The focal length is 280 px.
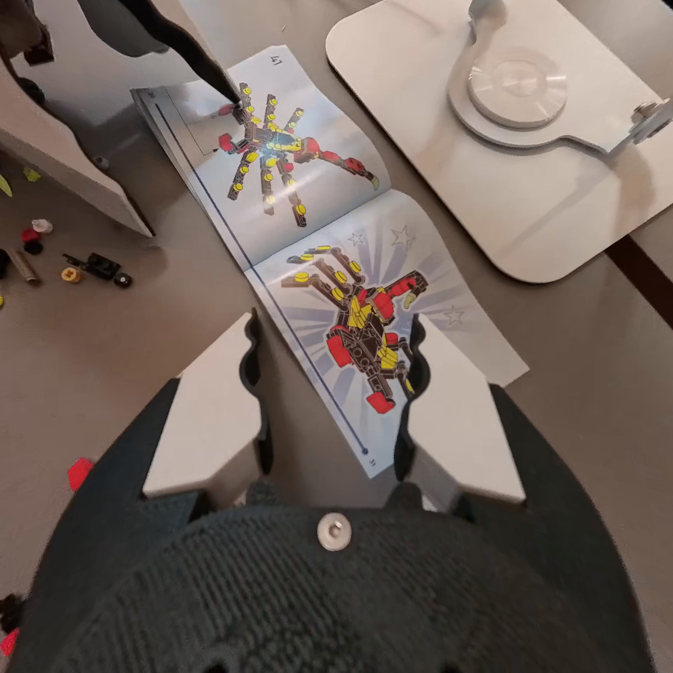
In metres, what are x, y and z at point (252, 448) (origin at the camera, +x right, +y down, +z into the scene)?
(-0.020, 0.027, 0.068)

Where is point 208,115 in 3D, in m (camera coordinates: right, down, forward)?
(-0.079, -0.136, 0.174)

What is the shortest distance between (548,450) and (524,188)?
16.8 cm

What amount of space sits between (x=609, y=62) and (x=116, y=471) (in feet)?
1.116

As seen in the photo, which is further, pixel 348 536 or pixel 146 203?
pixel 146 203

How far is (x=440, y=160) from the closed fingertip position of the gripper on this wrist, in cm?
11.6

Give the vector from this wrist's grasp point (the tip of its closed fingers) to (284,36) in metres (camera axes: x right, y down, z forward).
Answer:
(-0.036, -0.195, 0.045)

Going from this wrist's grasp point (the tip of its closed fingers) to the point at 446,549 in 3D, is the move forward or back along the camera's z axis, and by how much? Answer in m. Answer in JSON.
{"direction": "back", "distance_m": 0.105}

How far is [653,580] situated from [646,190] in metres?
0.210

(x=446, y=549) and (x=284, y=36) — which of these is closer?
(x=446, y=549)

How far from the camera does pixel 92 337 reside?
151 millimetres

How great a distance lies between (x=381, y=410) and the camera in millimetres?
144

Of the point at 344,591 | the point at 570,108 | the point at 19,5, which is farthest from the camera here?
the point at 570,108

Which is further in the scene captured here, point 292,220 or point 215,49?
point 215,49

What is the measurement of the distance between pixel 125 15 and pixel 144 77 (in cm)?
4.7

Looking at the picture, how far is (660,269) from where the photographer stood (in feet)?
0.543

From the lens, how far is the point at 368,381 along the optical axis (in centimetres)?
14.5

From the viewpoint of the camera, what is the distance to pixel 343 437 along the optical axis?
0.143 meters

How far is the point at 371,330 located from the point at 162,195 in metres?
0.149

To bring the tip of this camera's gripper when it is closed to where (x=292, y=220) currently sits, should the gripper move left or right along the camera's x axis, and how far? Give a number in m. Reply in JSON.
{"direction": "left", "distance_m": 0.025}

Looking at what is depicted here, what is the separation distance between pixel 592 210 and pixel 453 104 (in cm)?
10.7

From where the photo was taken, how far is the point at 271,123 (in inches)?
6.75

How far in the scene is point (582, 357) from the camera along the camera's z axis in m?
0.154

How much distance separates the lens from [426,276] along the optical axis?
15.8 centimetres

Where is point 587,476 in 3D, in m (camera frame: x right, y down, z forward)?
(0.126, 0.070, 0.141)

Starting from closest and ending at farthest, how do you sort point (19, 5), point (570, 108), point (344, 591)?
point (344, 591) → point (19, 5) → point (570, 108)

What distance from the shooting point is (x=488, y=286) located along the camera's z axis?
16.2cm
